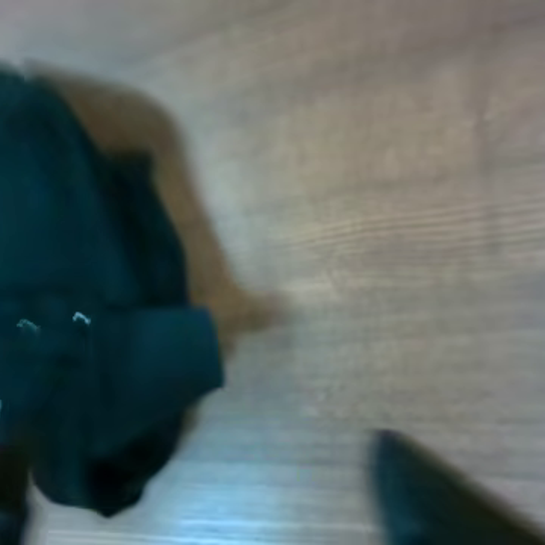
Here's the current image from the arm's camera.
does the gripper need to shift left to line up with the fabric @ (77, 345)
Answer in JSON. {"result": true}
Project the fingertip-to-fabric @ (77, 345) vector onto the approach axis: how long is it? Answer in meters. Answer in JSON. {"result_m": 0.132}
